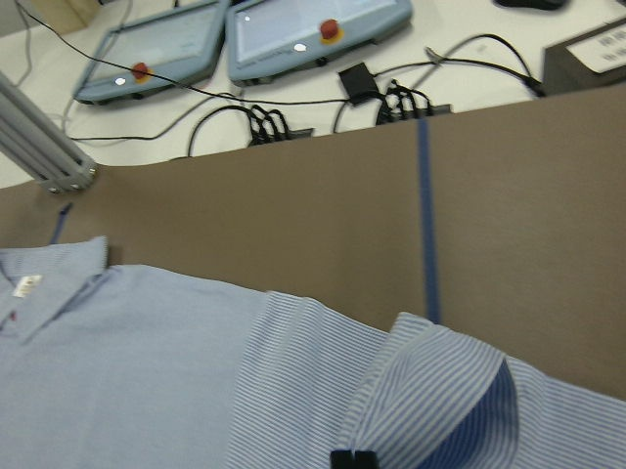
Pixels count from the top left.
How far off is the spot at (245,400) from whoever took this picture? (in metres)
~0.324 m.
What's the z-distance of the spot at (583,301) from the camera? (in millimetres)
~291 mm.
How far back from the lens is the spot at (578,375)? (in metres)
~0.269 m.
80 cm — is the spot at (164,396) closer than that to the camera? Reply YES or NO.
YES.
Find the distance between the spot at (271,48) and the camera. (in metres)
~0.706 m.
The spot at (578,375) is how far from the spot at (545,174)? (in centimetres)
~15.6 cm.
